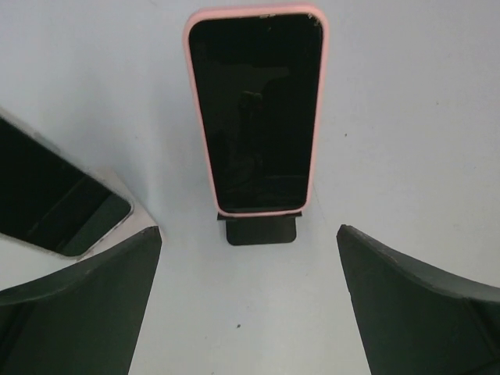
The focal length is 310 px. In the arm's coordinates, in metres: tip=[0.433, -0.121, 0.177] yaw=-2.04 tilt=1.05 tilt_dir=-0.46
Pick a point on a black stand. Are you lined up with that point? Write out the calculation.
Black stand: at (261, 230)
Spot straight below the gripper: (255, 234)
Error right in the image: about 0.006 m
Error up in the image: about 0.004 m
Image right, in the arm's axes = (cos(yaw), sin(yaw)) = (cos(-2.04), sin(-2.04)) = (-0.452, -0.892)
Image up, in the arm's axes = (-sin(yaw), cos(yaw)) = (0.892, -0.452)
Move = error right * image right + error up * image up = 0.006 * (-0.452, -0.892) + 0.004 * (0.892, -0.452) = (0.001, -0.007) m
Goal = tip + move = (0.433, -0.121) + (0.001, -0.007) = (0.434, -0.128) m
Length of the move = sqrt(0.001^2 + (-0.007)^2) = 0.007 m
Lined up (within 0.02 m)? 0.007 < 0.02, so yes
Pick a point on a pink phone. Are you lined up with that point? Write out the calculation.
Pink phone: at (255, 58)
Spot straight below the gripper: (255, 234)
Error right in the image: about 0.004 m
Error up in the image: about 0.088 m
Image right, in the arm's axes = (cos(yaw), sin(yaw)) = (cos(-2.04), sin(-2.04)) = (-0.452, -0.892)
Image up, in the arm's axes = (-sin(yaw), cos(yaw)) = (0.892, -0.452)
Move = error right * image right + error up * image up = 0.004 * (-0.452, -0.892) + 0.088 * (0.892, -0.452) = (0.077, -0.043) m
Goal = tip + move = (0.433, -0.121) + (0.077, -0.043) = (0.510, -0.164) m
Length of the move = sqrt(0.077^2 + (-0.043)^2) = 0.088 m
Lined up (within 0.02 m)? 0.088 >= 0.02, so no
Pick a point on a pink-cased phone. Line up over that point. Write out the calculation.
Pink-cased phone: at (228, 12)
Spot straight below the gripper: (255, 234)
Error right in the image: about -0.009 m
Error up in the image: about 0.102 m
Image right, in the arm's axes = (cos(yaw), sin(yaw)) = (cos(-2.04), sin(-2.04)) = (-0.452, -0.892)
Image up, in the arm's axes = (-sin(yaw), cos(yaw)) = (0.892, -0.452)
Move = error right * image right + error up * image up = -0.009 * (-0.452, -0.892) + 0.102 * (0.892, -0.452) = (0.095, -0.038) m
Goal = tip + move = (0.433, -0.121) + (0.095, -0.038) = (0.528, -0.159) m
Length of the move = sqrt(0.095^2 + (-0.038)^2) = 0.102 m
Lined up already (within 0.02 m)? 0.102 >= 0.02, so no
